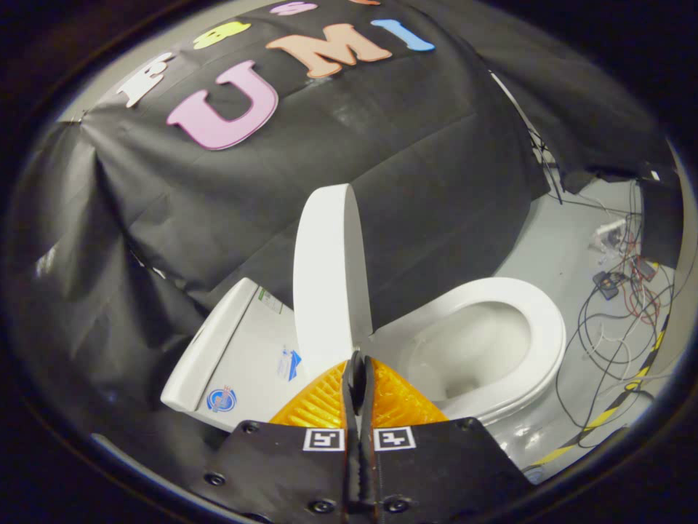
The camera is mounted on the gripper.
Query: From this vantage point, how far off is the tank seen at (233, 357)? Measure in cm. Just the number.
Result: 30.7
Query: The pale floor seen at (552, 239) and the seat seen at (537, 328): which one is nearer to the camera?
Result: seat
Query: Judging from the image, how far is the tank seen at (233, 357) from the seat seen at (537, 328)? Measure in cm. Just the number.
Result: 47.6
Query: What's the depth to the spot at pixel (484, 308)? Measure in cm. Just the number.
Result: 40.2
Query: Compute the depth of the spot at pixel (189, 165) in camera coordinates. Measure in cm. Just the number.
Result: 51.9
